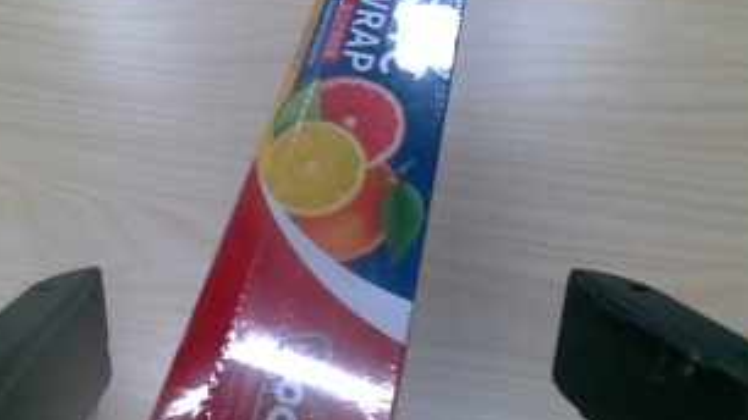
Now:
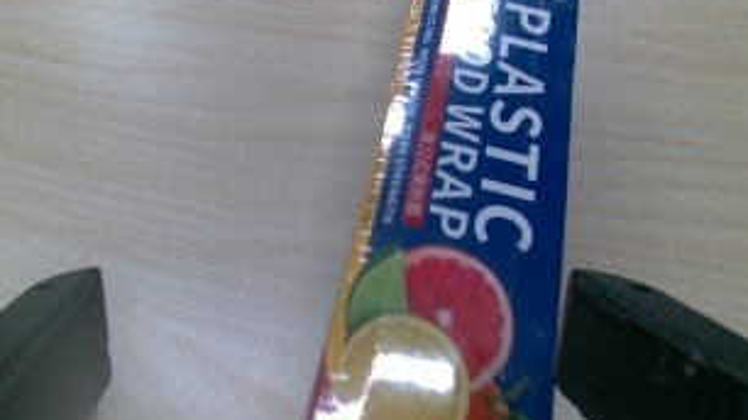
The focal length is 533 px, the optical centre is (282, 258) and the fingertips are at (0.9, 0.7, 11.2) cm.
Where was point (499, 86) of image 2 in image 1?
out of view
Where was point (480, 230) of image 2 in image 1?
[383, 66]
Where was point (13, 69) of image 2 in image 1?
[26, 21]
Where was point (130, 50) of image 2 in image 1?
[126, 2]
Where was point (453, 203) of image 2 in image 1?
[363, 49]
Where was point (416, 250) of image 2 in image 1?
[330, 79]
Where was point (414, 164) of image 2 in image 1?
[333, 25]
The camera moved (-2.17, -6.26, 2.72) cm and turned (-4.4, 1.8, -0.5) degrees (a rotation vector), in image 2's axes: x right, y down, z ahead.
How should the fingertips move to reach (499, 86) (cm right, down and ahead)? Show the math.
Match in image 1: out of view, so can't triangulate
Depth by eye ≈ 14.5 cm
Right of the camera = (x − centre x) × depth / focal length = (499 − 282) × 14.5 / 533 = 5.9 cm
Down from the camera = (y − centre y) × depth / focal length = (86 − 258) × 14.5 / 533 = -4.7 cm
Offset = (right, down, depth) − fingertips = (5.9, -4.7, 14.5) − (0.9, 0.7, 11.2) = (5.0, -5.4, 3.3) cm
Would closing now pinch that exact spot? no
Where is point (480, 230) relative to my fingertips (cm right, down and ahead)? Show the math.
Match in image 1: (383, 66)
Lens distortion: small
Without the rotation = (383, 66) rotated by (4.4, -1.8, 0.5) degrees = (371, 20)
Shift in y = 20 − 230 = -210 px
Pixels from centre = 20 − 258 = -238 px
Depth = (focal length × move down − pixels from centre × move ahead) / shift = (533 × (-6.26) − (-238) × 2.72) / (-210) = (-3336.58 − (-647.36)) / (-210) = -2689.22 / (-210) = 12.8 cm
Right of the camera = (x − centre x) × depth / focal length = (480 − 282) × 12.8 / 533 = 4.8 cm
Down from the camera = (y − centre y) × depth / focal length = (230 − 258) × 12.8 / 533 = -0.7 cm
Offset = (right, down, depth) − fingertips = (4.8, -0.7, 12.8) − (0.9, 0.7, 11.2) = (3.9, -1.4, 1.6) cm
Would closing now pinch that exact spot? no
